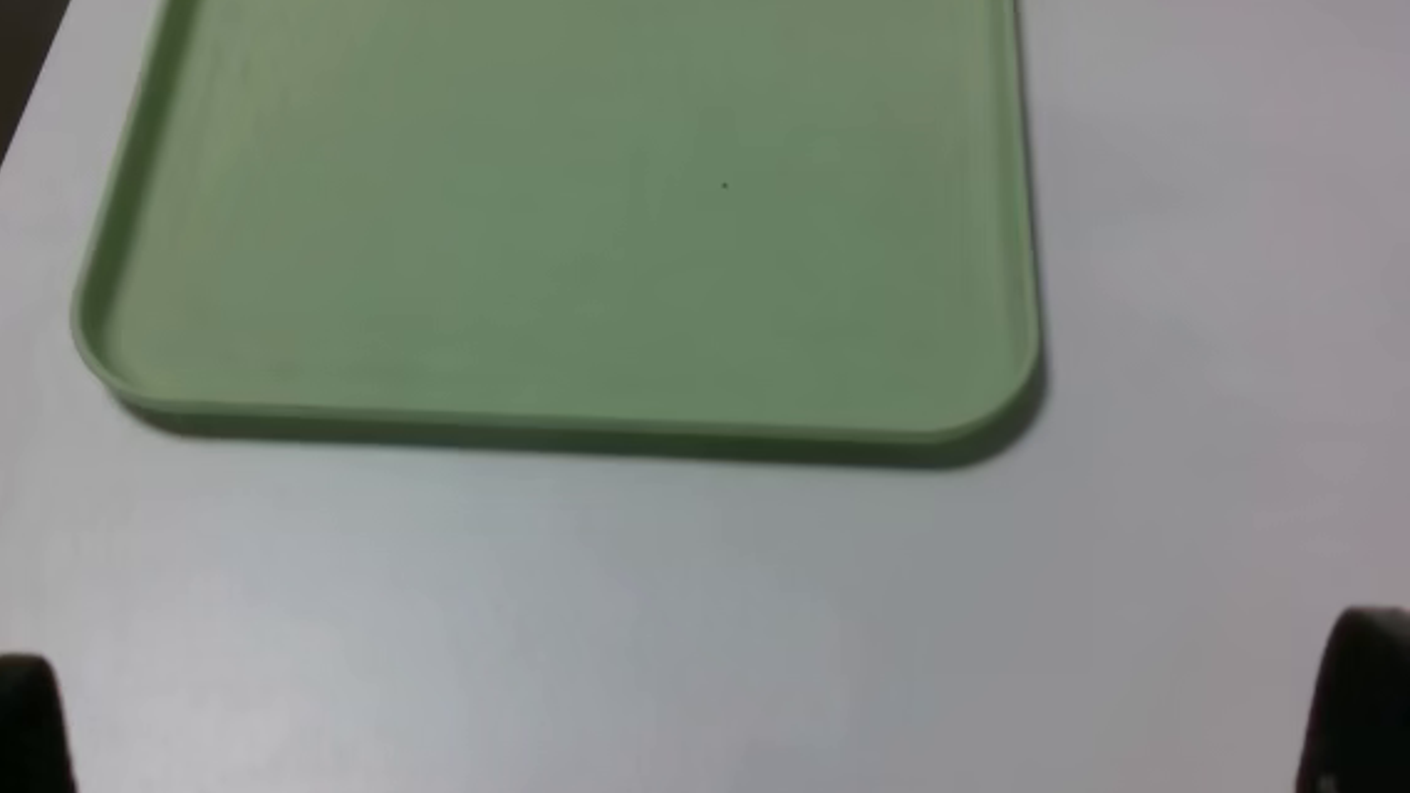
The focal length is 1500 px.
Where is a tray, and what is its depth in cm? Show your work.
Position in the image: (576, 110)
Edges: (132, 115), (1019, 115)
Size in pixels = 1019 - 132 = 887 px
Real size ≈ 25.8 cm
Depth = focal length · real size / size in pixels = 1500 · 25.8 / 887 = 43.6 cm
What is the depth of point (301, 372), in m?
0.40
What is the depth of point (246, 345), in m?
0.41
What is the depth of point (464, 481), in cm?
38.6
